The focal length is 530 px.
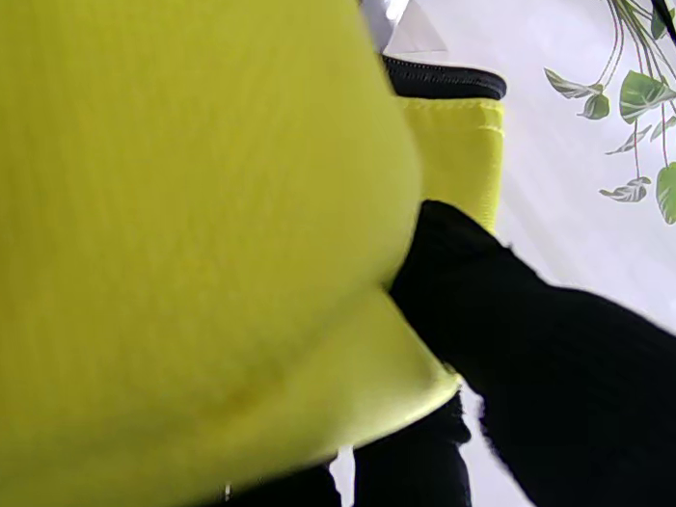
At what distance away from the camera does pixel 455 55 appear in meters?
0.737

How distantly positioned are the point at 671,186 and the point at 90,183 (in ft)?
3.208

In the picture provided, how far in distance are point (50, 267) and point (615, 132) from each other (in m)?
0.929

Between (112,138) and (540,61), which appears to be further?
(540,61)

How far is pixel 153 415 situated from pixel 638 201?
898 millimetres

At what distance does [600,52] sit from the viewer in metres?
0.863

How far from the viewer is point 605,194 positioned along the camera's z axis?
0.793 metres

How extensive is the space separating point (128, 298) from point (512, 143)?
736 millimetres

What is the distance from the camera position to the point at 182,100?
75 mm

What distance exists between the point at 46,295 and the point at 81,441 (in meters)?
0.019

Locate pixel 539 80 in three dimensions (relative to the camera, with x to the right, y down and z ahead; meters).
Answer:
(0.299, -0.257, 0.800)

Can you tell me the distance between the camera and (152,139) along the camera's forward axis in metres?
0.072

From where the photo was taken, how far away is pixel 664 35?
0.900 m

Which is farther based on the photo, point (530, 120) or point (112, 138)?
point (530, 120)

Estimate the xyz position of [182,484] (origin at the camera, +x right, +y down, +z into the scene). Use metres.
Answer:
(-0.022, 0.032, 0.071)

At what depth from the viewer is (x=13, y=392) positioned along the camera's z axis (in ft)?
0.206

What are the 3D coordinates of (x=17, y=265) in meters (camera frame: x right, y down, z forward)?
(-0.040, 0.002, 0.064)

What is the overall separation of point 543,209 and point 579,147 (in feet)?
0.476

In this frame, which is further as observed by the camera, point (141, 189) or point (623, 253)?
point (623, 253)

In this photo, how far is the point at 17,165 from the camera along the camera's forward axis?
0.212 ft

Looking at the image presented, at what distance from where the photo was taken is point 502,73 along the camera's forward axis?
770 mm
